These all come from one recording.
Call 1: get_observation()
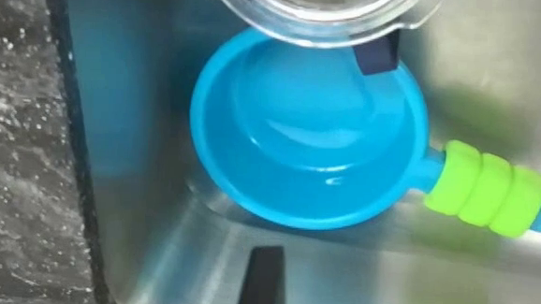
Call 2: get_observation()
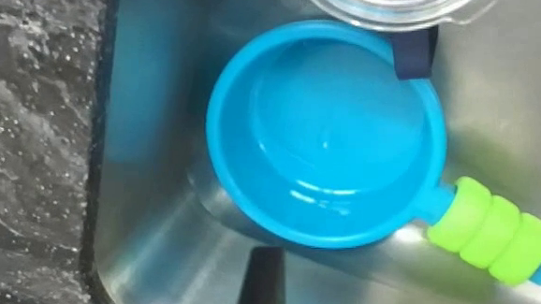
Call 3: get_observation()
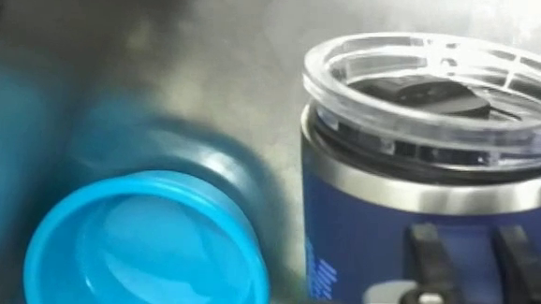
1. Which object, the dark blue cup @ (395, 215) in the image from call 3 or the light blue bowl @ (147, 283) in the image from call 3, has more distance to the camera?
The light blue bowl.
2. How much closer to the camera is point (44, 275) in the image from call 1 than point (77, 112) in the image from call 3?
59 mm.
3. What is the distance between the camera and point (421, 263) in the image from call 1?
388 mm.
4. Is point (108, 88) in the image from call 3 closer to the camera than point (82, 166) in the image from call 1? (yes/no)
No.
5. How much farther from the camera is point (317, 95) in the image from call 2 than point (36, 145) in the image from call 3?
50 mm.
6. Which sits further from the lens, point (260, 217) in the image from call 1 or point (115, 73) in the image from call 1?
Point (260, 217) in the image from call 1.
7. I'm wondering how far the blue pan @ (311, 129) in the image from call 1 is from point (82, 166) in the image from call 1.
158 mm.
